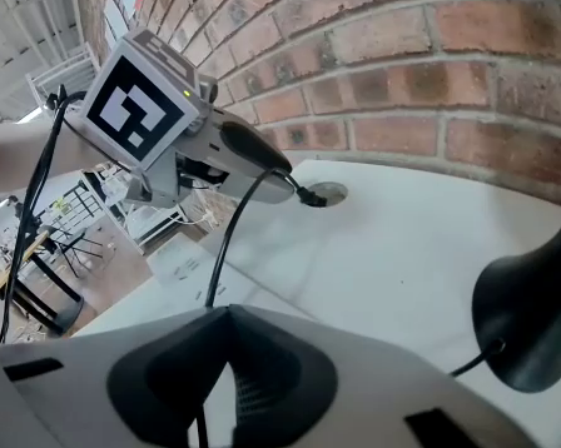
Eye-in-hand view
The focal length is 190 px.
- Need the closer of the spot at pixel (390, 167) and the spot at pixel (95, 124) to the camera.
- The spot at pixel (95, 124) is nearer.
- Can you tell if the spot at pixel (82, 202) is closer to the camera than the spot at pixel (336, 183)? True or false?
- False
- What's the camera's distance to the spot at pixel (378, 83)? Measure in millimetres.
- The spot at pixel (378, 83) sits about 192 mm away.
- Quick one: how much further out is the spot at pixel (322, 157) than the spot at pixel (271, 173)? Measure in millimetres.
- Estimated 148 mm.
- I'd like to know the distance between the spot at pixel (95, 124) and the spot at pixel (336, 183). Measure in millimetres.
- About 267 mm, straight-line.
